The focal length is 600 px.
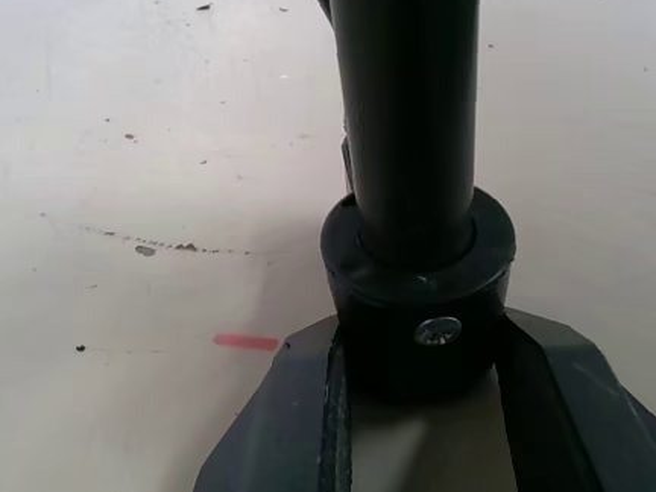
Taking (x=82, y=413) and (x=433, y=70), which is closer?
(x=433, y=70)

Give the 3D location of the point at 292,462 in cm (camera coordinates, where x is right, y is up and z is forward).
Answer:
(-0.4, -2.3, 6.3)

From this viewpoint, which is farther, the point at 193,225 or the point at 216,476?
the point at 193,225

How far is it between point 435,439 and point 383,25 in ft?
0.21

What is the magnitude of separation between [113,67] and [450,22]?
0.431 ft

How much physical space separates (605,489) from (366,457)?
0.136 feet

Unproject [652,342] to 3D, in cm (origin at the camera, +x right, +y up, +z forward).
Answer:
(5.8, -1.7, 10.3)

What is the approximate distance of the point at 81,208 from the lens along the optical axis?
0.13 meters

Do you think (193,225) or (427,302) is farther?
(193,225)

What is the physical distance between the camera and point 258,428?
0.221ft

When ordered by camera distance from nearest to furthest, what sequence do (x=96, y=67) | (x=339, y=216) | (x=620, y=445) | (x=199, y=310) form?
(x=620, y=445), (x=339, y=216), (x=199, y=310), (x=96, y=67)

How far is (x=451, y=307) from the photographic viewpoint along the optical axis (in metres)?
0.08

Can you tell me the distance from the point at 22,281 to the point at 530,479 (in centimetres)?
9.8

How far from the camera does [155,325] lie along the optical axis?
11.0cm

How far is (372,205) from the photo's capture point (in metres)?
0.08

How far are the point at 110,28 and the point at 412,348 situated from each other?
14.6cm

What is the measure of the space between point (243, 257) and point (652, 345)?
7.8 centimetres

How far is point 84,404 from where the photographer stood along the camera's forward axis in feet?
0.33

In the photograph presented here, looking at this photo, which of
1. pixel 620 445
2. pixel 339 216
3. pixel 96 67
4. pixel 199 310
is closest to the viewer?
pixel 620 445

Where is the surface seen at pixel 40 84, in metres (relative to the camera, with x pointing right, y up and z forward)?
(-0.076, 0.043, 0.164)

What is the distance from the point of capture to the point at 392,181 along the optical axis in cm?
7.2

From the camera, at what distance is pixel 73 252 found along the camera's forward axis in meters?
0.12

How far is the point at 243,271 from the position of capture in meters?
0.12
